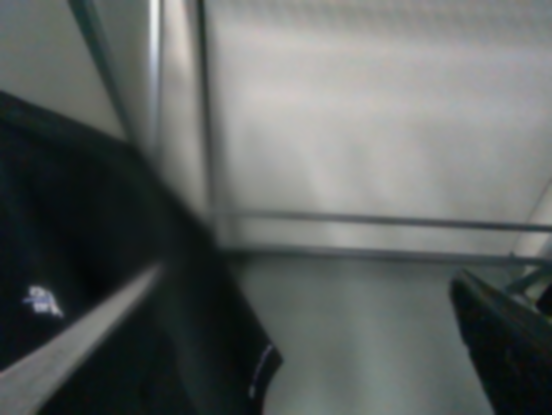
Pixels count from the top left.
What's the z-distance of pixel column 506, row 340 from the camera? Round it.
Around 8 centimetres.

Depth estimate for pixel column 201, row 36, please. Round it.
Around 106 centimetres.

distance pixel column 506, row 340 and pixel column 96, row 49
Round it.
Around 76 centimetres.

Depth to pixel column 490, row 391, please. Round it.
Around 8 centimetres.

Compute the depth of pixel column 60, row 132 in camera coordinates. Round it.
Around 23 centimetres.

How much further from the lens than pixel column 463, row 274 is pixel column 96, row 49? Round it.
Around 54 centimetres.

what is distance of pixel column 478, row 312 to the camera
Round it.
Around 9 centimetres.

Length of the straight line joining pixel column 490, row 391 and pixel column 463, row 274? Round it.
Around 3 centimetres.

